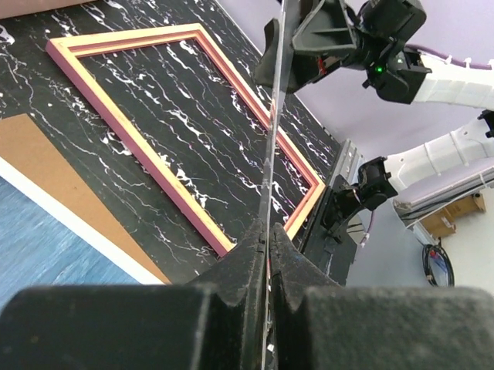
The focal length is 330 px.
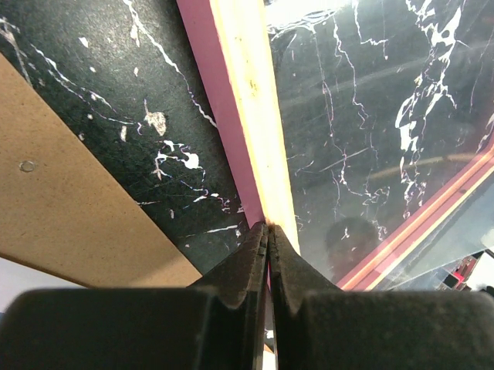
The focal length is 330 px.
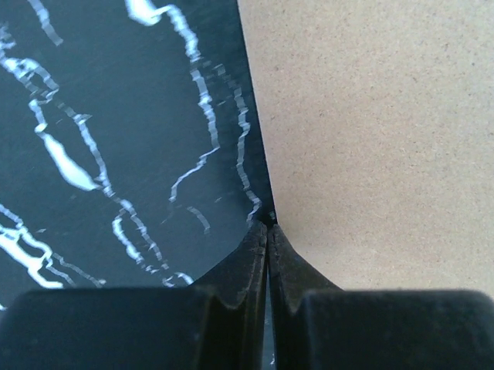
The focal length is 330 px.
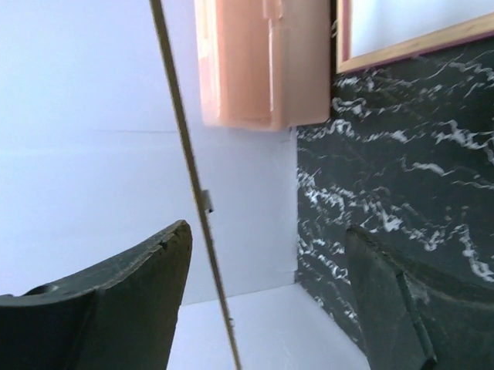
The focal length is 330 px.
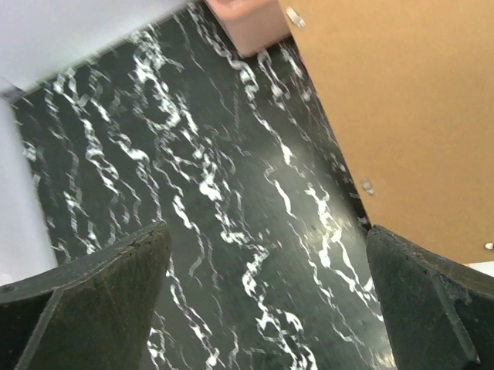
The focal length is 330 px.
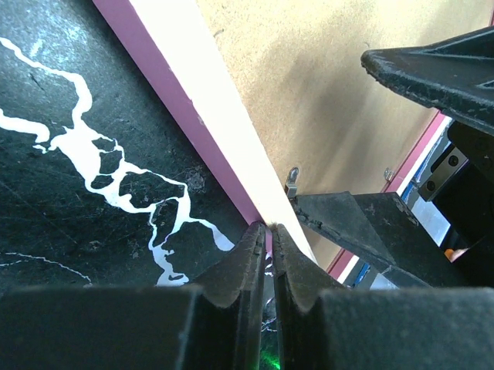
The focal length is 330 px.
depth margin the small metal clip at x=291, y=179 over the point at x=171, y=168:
4 cm
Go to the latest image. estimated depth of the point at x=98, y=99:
9 cm
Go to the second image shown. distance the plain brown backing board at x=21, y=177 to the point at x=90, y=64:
3 cm
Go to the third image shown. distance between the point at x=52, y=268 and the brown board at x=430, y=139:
18 cm
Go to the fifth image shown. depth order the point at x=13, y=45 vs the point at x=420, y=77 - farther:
The point at x=13, y=45
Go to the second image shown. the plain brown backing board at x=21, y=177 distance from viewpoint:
9 cm
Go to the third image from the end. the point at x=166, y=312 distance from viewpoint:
11 cm
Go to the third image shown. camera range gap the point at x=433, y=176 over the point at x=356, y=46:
2 cm
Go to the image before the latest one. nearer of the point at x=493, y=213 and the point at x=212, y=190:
The point at x=493, y=213
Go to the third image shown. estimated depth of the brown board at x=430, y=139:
12 cm
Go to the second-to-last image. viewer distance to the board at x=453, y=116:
29 cm
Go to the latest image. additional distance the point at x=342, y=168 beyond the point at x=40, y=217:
10 cm
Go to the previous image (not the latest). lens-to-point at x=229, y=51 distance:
57 cm
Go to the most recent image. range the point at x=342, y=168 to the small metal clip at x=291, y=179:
5 cm
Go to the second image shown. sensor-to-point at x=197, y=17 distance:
9 cm
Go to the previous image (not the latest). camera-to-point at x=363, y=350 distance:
39 cm
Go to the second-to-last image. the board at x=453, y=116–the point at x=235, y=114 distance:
32 cm
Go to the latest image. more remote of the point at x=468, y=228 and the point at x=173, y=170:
The point at x=468, y=228
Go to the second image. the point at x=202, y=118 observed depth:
12 cm
